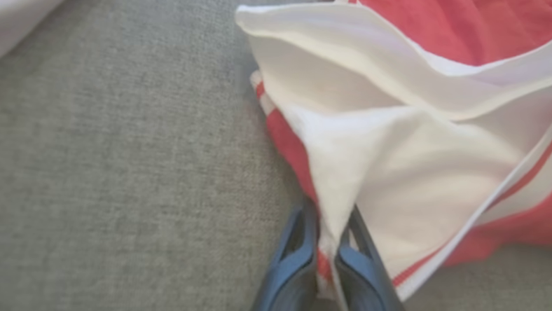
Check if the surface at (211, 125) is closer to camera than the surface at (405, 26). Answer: Yes
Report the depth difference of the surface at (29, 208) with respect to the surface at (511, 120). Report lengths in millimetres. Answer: Looks like -25 mm.
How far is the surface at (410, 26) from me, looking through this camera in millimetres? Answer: Depth: 167 mm.
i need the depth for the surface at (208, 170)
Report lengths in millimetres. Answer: Somewhere near 105 mm.
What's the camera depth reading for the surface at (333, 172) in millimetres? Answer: Depth: 89 mm.
